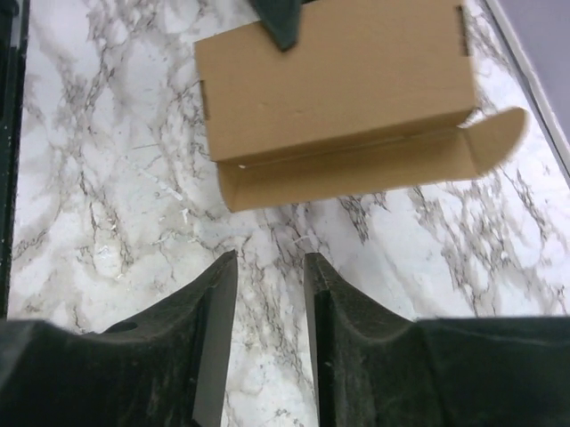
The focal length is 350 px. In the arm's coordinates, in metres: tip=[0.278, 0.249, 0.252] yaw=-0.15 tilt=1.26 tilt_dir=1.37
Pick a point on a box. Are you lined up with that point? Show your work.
Box: pixel (354, 111)
Where the gripper would land if lowered straight down: (241, 314)
Error right in the picture ≈ 0.057 m
Error up in the picture ≈ 0.105 m
Picture right, in the arm's axes = (cos(yaw), sin(yaw)) = (cos(-0.15), sin(-0.15)) = (0.989, -0.149)
Picture up, in the arm's axes = (-sin(yaw), cos(yaw)) = (0.149, 0.989)
Move = error right · picture right + error up · picture up = 0.057 · (0.989, -0.149) + 0.105 · (0.149, 0.989) = (0.072, 0.095) m
Goal = tip + move = (0.278, 0.249) + (0.072, 0.095) = (0.350, 0.344) m
Length of the move = √(0.072² + 0.095²) = 0.119 m
Lined up (within 0.02 m)? 0.119 ≥ 0.02, so no
